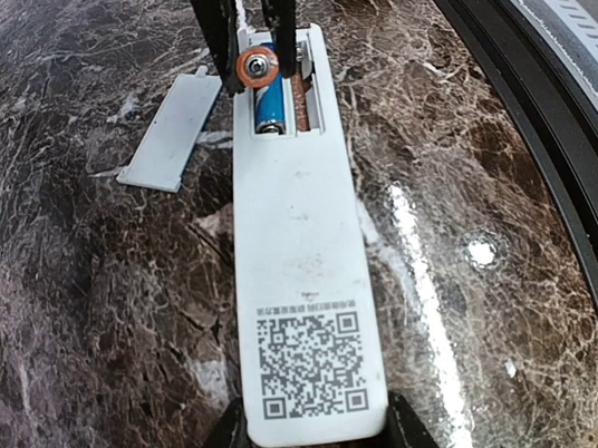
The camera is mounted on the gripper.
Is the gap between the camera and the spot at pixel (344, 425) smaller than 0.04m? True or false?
false

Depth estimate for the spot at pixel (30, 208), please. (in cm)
approx. 13.7cm

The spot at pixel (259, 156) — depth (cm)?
approx. 11.1cm

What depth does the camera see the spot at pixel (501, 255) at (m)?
approx. 0.119m

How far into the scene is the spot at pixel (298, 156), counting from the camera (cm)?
approx. 11.1cm

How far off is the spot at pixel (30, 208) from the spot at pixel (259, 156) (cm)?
approx. 10.8cm

